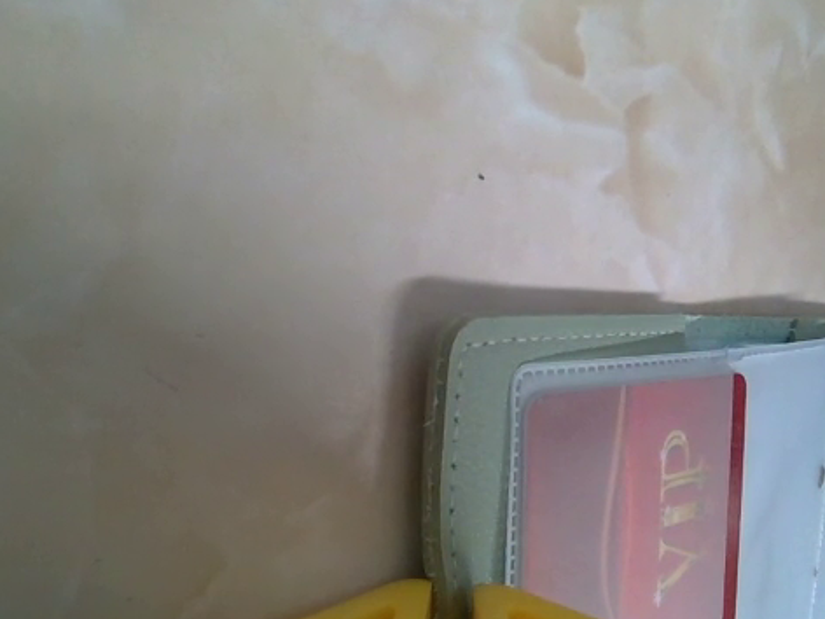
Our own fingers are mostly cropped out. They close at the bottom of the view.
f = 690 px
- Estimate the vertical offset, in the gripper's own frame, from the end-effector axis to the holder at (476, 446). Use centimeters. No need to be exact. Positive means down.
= -2
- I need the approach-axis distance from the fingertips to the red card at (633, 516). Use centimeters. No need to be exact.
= 2
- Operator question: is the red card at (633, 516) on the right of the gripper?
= Yes
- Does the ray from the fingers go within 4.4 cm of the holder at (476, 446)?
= Yes
